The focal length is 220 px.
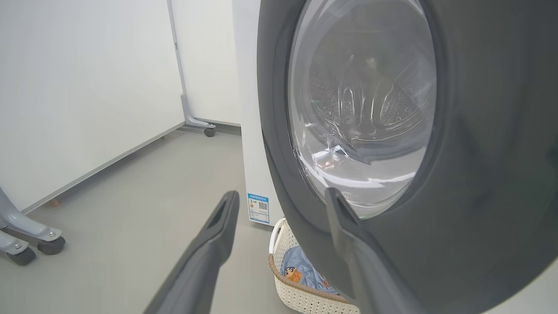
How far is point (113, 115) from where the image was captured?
0.86 meters

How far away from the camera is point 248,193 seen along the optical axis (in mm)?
648

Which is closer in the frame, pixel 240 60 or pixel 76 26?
pixel 240 60

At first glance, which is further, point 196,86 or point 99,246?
point 196,86

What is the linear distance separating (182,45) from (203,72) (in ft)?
0.53

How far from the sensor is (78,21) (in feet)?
2.20

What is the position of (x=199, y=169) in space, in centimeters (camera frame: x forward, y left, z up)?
(97.7, 34.6, -5.5)

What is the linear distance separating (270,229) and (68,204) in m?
0.72

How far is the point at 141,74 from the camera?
3.087 feet

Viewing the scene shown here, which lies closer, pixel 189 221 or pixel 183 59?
pixel 189 221

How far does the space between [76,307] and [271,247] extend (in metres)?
0.47

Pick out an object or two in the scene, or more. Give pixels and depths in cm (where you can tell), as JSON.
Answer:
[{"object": "clothes", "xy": [300, 268], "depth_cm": 52.6}, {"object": "basket", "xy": [304, 304], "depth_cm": 44.0}, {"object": "door", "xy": [485, 132]}]

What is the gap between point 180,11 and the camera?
995 millimetres

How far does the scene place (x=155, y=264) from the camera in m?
0.59

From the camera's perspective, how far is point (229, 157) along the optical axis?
1077 mm

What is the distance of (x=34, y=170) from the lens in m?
0.64

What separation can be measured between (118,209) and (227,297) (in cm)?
51.0

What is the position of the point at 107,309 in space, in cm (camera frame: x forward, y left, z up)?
(48.5, 38.4, -34.3)
